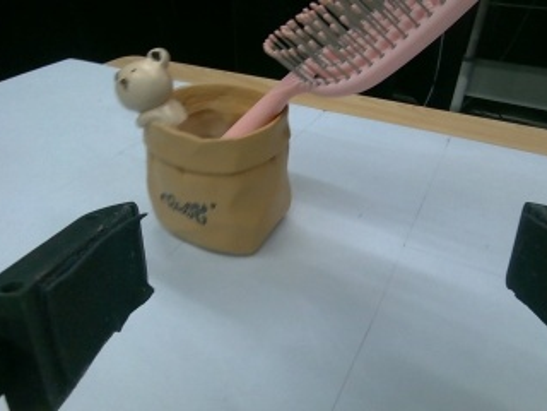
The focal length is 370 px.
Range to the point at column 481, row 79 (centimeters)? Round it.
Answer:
142
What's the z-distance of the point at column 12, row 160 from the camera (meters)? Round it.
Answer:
0.32
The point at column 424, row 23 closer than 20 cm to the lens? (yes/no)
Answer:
Yes
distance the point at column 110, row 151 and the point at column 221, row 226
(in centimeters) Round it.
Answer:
17
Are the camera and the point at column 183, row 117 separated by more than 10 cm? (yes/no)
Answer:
Yes
